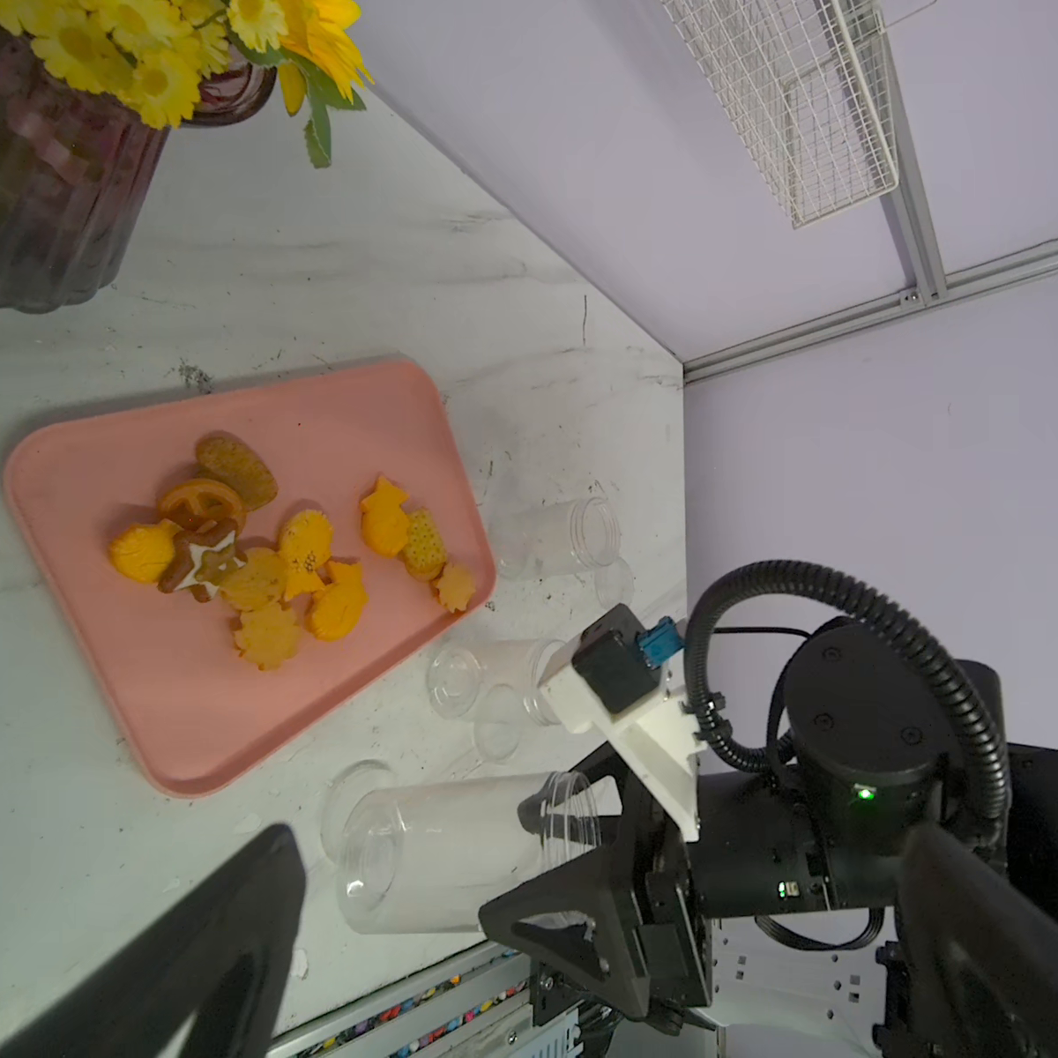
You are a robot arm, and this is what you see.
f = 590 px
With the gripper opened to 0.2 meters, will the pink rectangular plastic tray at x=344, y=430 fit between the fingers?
nope

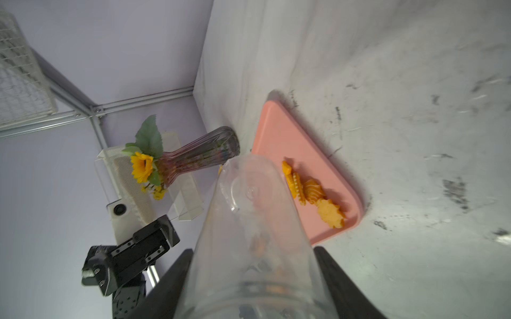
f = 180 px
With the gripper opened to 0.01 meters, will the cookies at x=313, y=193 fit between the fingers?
nope

